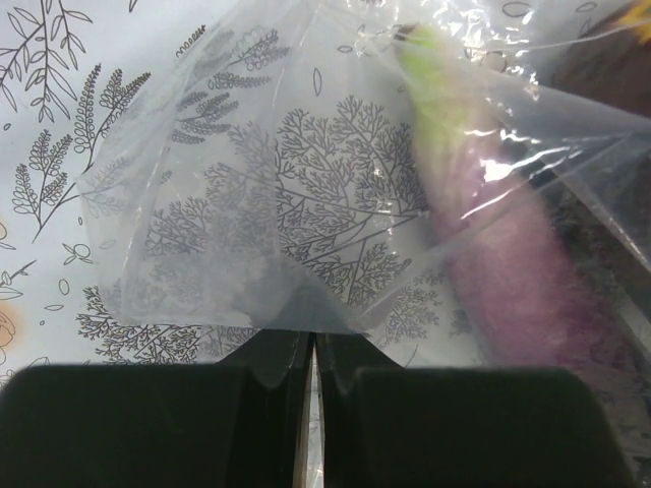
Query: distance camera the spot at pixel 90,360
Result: 170 millimeters.
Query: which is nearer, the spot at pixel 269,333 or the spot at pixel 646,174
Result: The spot at pixel 269,333.
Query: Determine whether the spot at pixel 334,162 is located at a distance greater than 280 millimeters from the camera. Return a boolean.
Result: False
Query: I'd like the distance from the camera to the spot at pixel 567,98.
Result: 117 millimeters.
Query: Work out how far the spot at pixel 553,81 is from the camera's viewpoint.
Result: 115 millimeters.
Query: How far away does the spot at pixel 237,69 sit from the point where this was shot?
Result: 113 millimeters.
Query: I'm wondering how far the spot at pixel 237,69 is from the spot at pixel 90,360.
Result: 137 millimeters.
